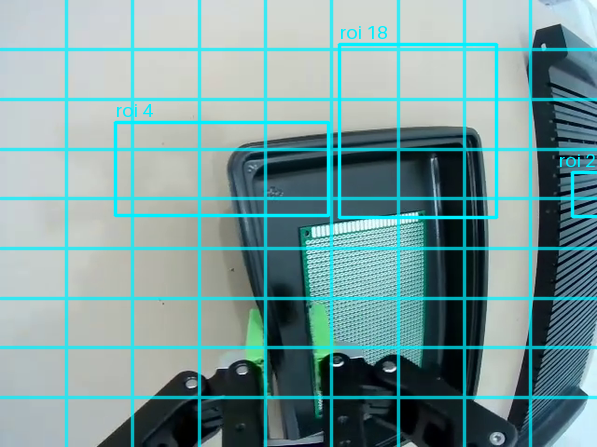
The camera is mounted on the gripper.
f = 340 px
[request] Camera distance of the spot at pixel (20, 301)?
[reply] 11.7 centimeters
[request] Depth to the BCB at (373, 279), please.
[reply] 17.6 centimeters
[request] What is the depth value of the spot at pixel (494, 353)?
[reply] 24.3 centimeters
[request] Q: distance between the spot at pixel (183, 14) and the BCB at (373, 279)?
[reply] 16.5 centimeters
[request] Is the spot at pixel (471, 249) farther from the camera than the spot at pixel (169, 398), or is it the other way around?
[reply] The spot at pixel (471, 249)
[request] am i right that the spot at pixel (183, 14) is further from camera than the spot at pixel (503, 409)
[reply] No
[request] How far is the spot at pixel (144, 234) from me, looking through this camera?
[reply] 13.8 centimeters
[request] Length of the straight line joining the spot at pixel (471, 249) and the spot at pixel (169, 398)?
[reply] 16.8 centimeters
